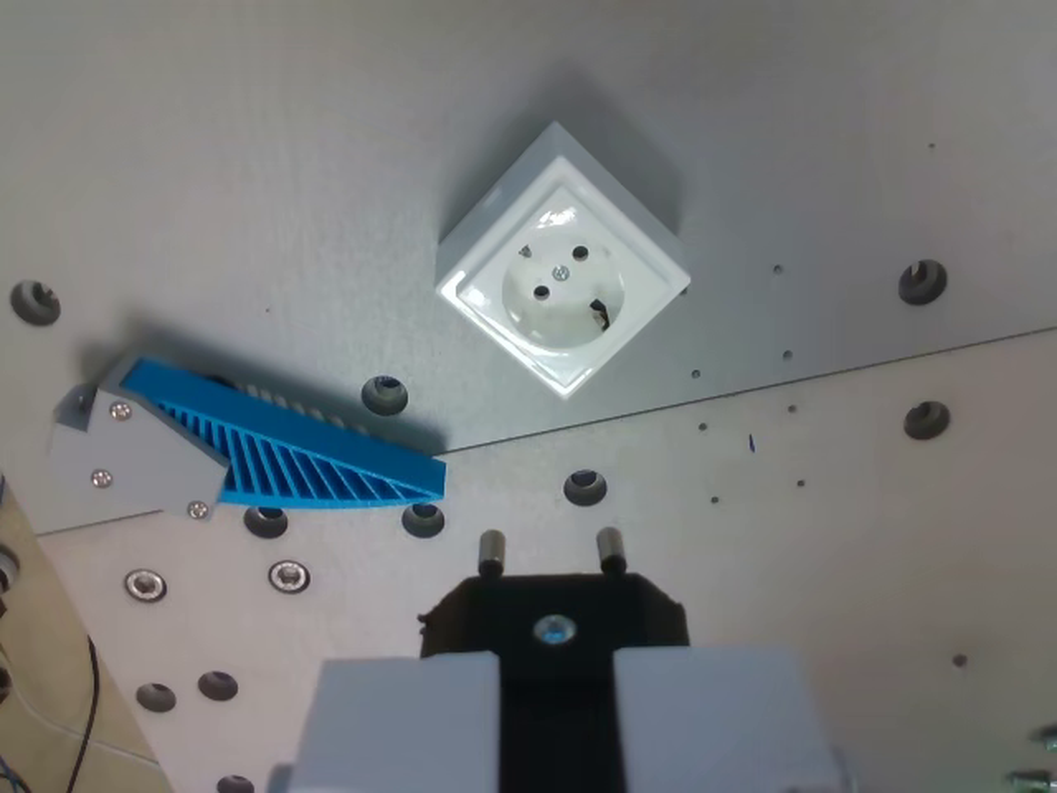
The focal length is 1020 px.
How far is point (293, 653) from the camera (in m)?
0.458
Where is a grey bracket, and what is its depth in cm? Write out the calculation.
Position in the image: (119, 453)
Opposite edges: (70, 392), (184, 516)
Size in the image = √((184 − 70)² + (516 − 392)²) = 168 px
True size ≈ 5.9 cm
Distance = focal length × true size ÷ size in the image = 1020 × 5.9 ÷ 168 = 35.8 cm
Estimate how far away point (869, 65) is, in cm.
33.8
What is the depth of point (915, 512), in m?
0.425
